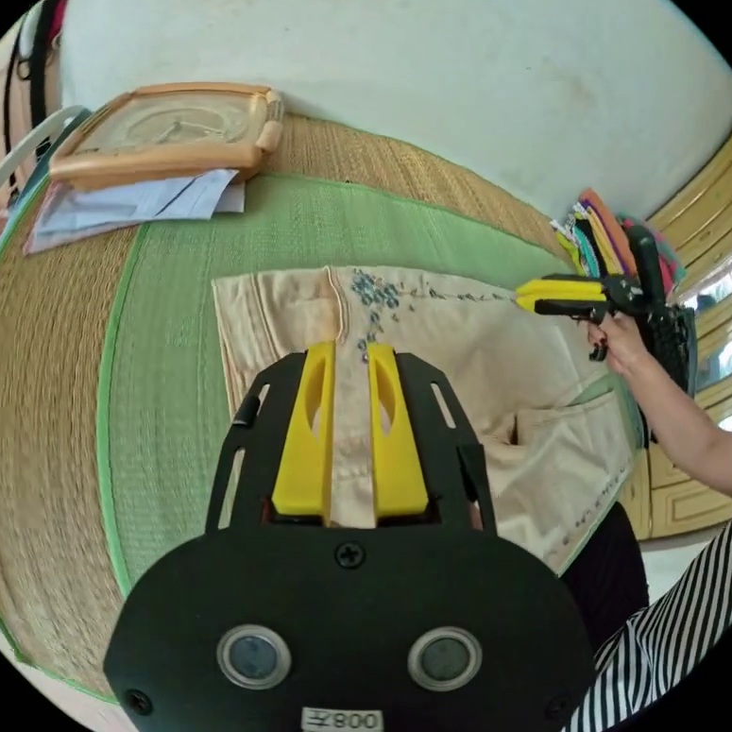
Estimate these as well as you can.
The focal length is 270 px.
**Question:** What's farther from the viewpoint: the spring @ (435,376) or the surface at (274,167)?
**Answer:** spring not visible

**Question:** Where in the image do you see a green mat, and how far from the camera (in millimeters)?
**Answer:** (176,347), 188 millimetres

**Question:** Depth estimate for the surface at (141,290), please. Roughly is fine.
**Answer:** 187 millimetres

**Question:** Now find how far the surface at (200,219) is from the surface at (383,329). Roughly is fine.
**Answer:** 239 millimetres

